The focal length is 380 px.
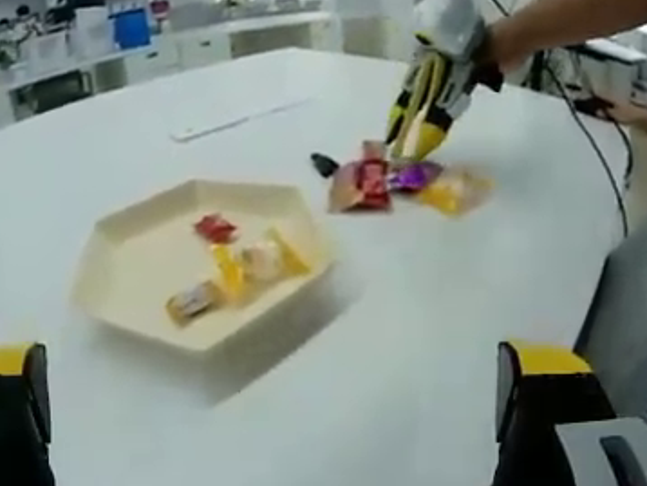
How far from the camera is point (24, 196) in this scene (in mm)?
425

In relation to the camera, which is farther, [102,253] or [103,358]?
[102,253]

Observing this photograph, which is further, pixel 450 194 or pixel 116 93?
pixel 116 93

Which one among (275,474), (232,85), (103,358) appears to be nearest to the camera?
(275,474)

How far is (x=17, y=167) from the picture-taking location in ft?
1.690

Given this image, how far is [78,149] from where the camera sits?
565 millimetres

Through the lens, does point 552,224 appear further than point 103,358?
Yes

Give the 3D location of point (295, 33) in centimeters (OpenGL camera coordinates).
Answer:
(-20.9, 191.0, -312.2)

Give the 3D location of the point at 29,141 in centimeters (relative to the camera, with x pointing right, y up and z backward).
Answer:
(-62.6, 20.0, -62.0)

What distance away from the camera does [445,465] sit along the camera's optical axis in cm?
18.0

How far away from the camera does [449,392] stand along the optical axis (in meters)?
0.219

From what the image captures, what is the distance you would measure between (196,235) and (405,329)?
0.207 meters

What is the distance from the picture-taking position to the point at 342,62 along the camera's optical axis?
1.055m

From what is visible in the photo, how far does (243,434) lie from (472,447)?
132 millimetres

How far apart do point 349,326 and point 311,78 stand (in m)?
0.769

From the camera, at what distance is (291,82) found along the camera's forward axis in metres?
0.851

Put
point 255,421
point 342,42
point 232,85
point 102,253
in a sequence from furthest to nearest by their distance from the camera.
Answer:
point 342,42, point 232,85, point 102,253, point 255,421

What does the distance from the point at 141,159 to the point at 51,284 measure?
0.909 ft

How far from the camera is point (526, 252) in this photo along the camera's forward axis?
0.325 meters

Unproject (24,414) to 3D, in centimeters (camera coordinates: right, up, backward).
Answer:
(-6.3, -4.2, -5.9)

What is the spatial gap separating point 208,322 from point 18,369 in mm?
190

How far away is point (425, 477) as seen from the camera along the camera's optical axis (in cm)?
17.5

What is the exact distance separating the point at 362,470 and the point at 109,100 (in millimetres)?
1034
